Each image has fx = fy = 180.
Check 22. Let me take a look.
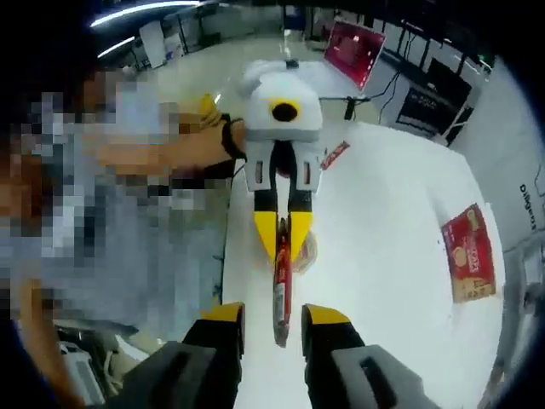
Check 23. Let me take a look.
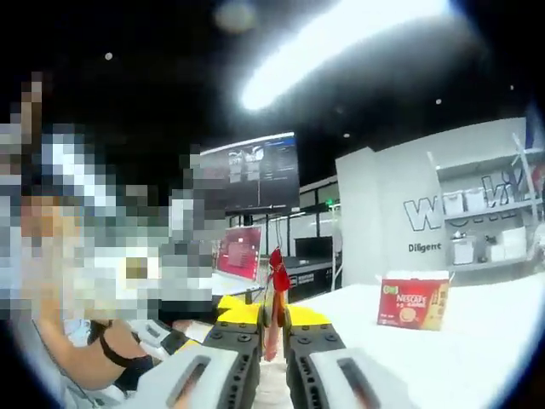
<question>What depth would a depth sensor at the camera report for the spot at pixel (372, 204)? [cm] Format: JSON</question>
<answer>{"value_cm": 241.4}</answer>
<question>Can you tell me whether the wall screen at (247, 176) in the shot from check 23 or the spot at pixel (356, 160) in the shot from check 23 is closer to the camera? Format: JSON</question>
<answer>{"value": "wall screen at (247, 176) in the shot from check 23"}</answer>
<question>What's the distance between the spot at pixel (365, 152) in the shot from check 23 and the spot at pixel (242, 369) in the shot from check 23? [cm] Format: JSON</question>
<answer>{"value_cm": 312.4}</answer>
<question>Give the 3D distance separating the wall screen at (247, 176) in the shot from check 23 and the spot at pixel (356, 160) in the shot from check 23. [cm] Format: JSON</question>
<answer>{"value_cm": 253.4}</answer>
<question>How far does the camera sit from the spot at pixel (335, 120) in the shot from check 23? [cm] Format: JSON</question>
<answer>{"value_cm": 213.2}</answer>
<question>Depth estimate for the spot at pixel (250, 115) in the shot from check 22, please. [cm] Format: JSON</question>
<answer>{"value_cm": 14.2}</answer>
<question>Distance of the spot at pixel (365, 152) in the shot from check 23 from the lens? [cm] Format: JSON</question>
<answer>{"value_cm": 251.9}</answer>
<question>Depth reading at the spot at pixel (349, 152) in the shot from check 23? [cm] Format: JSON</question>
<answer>{"value_cm": 277.5}</answer>
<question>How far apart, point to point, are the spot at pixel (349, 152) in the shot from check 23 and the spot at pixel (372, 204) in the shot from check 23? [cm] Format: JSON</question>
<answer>{"value_cm": 101.1}</answer>
